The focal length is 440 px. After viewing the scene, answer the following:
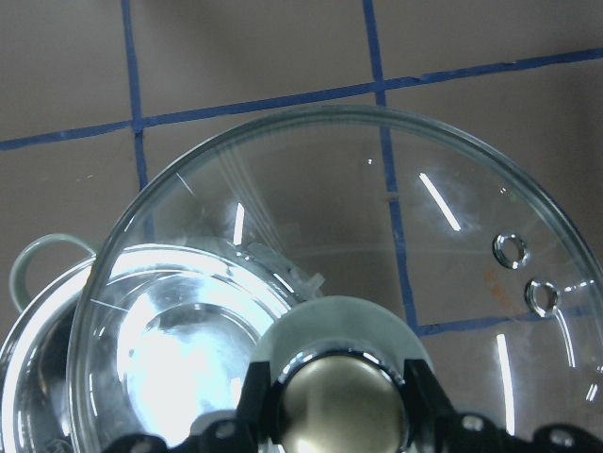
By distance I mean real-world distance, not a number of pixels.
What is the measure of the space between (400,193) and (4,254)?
399 mm

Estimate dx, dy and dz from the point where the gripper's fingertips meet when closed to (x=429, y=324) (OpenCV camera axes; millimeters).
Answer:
(107, 34, 254)

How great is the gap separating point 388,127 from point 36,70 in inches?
16.44

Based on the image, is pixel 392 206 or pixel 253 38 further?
pixel 253 38

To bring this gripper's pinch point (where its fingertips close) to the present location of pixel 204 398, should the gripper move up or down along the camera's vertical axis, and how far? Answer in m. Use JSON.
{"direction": "down", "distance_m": 0.037}

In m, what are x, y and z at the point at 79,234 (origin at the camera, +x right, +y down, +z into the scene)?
(-0.224, 0.008, 0.439)

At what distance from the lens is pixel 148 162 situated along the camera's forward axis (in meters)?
0.44

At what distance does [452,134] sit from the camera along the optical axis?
0.20 metres

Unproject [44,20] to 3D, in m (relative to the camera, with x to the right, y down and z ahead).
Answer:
(-0.269, -0.214, 0.452)

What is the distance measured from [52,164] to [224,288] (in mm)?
306

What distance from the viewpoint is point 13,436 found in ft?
1.02

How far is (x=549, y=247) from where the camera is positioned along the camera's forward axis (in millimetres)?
202

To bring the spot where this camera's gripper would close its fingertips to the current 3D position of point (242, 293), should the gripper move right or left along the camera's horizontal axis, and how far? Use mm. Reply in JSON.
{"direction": "left", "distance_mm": 47}

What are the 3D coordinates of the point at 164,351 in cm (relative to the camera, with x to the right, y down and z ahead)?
(-7.3, 6.6, 23.0)

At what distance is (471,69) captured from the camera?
16.58 inches

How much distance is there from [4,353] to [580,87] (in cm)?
53.3

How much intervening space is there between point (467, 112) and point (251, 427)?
0.39 m

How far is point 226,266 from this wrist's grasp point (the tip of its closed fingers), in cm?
10.5

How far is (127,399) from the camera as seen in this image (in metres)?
0.22

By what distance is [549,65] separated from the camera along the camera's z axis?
41.6 cm

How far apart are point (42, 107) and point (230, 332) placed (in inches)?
13.77

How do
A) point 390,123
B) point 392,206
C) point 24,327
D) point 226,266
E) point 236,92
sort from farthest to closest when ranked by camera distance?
point 236,92 → point 392,206 → point 24,327 → point 226,266 → point 390,123

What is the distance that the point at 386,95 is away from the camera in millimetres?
426

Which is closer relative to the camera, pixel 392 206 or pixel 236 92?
pixel 392 206

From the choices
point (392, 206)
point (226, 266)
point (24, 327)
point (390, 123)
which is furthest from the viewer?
point (392, 206)

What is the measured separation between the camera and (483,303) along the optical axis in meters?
0.41

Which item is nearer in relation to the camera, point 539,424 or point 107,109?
point 539,424
